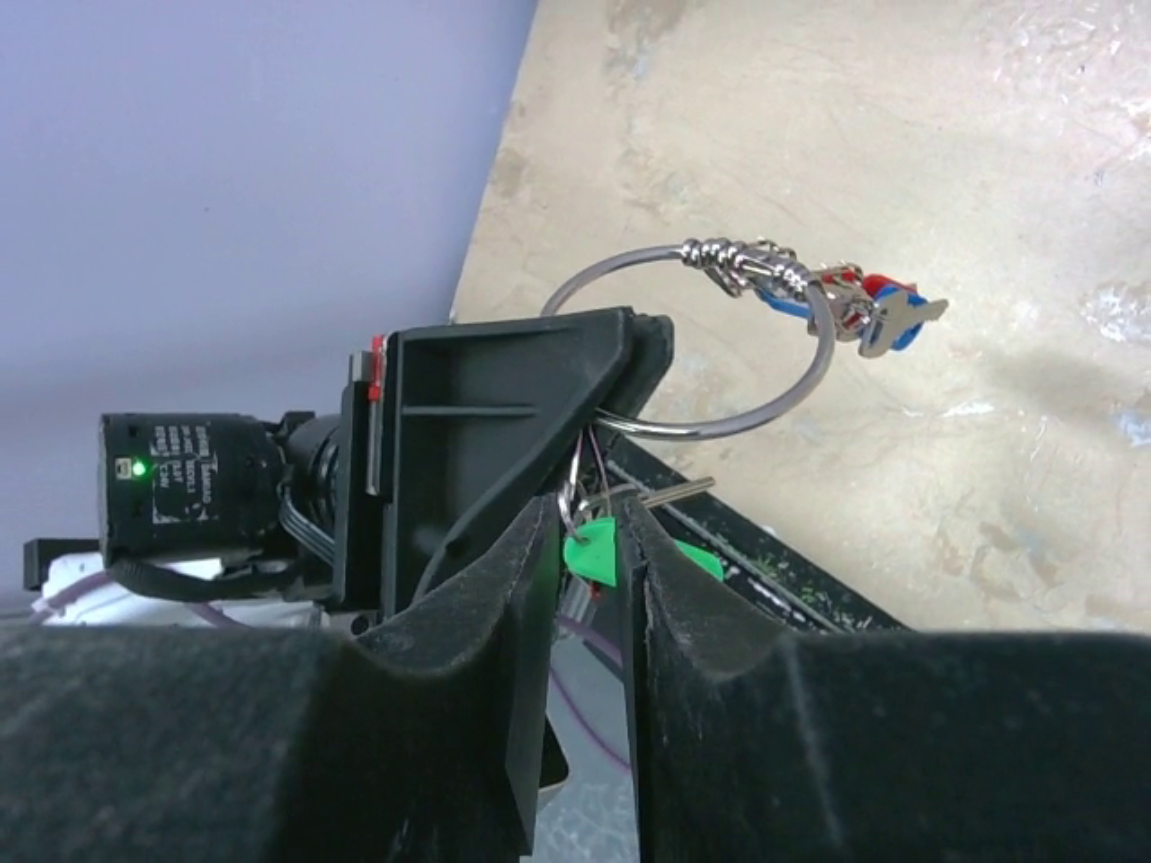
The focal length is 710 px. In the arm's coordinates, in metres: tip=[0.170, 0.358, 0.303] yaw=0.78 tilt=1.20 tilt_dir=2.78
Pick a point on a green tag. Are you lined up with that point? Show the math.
Green tag: pixel (594, 558)
Going straight down, the gripper lands at: (1011, 517)
Offset right in the image ≈ -0.027 m
Offset up in the image ≈ -0.010 m
Image right, in the arm's axes = (cos(yaw), sin(yaw)) = (cos(0.78), sin(0.78)) = (0.711, 0.703)
Image up, in the arm's axes = (-sin(yaw), cos(yaw)) = (-0.703, 0.711)
Move = offset right × image right + offset up × image up = -0.027 × (0.711, 0.703) + (-0.010) × (-0.703, 0.711) = (-0.012, -0.026) m
New position = tip + move = (0.170, 0.358) + (-0.012, -0.026) = (0.158, 0.332) m
Length of the move = √((-0.012)² + (-0.026)²) = 0.029 m
Lined up (within 0.02 m)? 0.029 ≥ 0.02, so no
